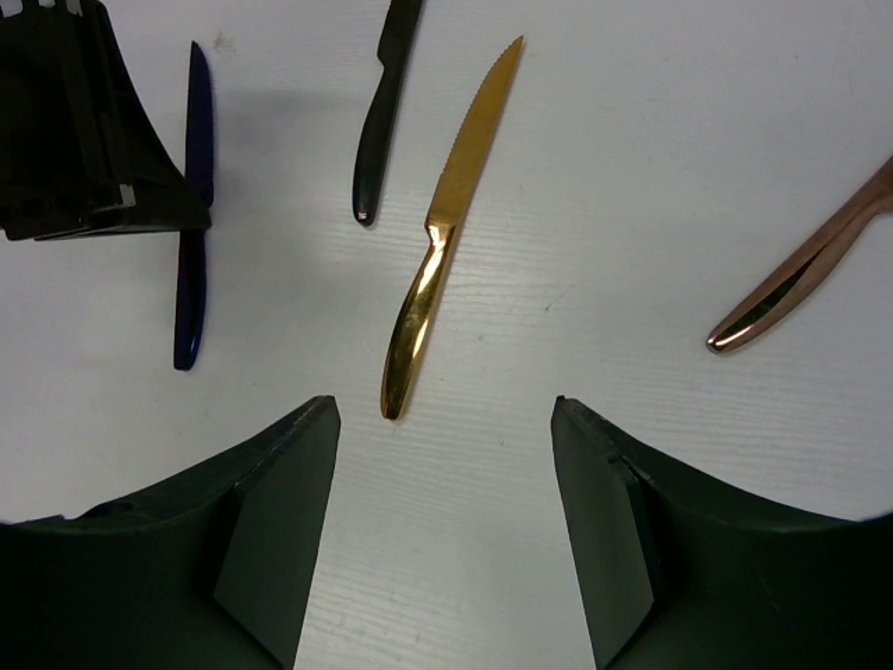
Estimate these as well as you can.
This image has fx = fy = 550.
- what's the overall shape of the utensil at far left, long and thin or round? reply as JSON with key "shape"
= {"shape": "long and thin"}
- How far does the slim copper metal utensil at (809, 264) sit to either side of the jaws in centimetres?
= right 16.3
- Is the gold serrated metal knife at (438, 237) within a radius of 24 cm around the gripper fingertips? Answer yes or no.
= yes
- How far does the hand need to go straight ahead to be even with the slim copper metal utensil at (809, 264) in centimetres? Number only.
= 10.1
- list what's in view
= Blue, black and gold knives, a copper-coloured utensil cut off at the right, a white surface and black gripper parts.
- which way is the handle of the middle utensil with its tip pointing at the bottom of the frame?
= its tip points up, handle is at the bottom
